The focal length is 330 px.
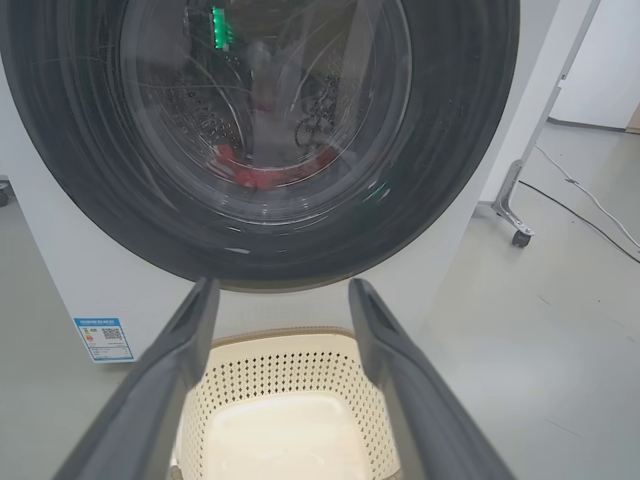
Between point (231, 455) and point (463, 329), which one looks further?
point (463, 329)

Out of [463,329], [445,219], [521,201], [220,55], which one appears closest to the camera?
[220,55]

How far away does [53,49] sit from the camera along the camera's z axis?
0.777 ft

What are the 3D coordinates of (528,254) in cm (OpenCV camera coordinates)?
(61.6, 4.4, 101.0)

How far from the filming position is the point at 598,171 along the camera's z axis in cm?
177.1

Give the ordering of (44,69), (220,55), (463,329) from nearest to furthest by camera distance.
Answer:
(44,69) < (220,55) < (463,329)

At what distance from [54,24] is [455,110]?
0.364 m

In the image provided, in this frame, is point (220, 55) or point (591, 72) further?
point (591, 72)

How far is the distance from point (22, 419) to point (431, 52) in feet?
2.336

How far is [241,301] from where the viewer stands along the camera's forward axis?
0.464 meters

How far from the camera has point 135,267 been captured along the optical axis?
15.59 inches

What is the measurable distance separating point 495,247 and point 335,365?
2.419 feet

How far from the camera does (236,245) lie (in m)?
0.377

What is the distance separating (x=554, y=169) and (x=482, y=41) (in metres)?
1.781

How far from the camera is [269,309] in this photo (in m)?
0.485

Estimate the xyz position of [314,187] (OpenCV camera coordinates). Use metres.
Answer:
(-0.008, -0.067, 0.419)

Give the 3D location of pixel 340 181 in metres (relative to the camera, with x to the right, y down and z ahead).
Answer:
(0.025, -0.072, 0.405)

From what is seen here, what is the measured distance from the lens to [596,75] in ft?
8.027

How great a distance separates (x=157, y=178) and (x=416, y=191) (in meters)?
0.286

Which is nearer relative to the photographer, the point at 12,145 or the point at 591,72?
the point at 12,145

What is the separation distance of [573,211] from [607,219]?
12.5 cm

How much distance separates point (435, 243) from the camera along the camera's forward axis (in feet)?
1.538

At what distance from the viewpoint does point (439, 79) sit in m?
0.319
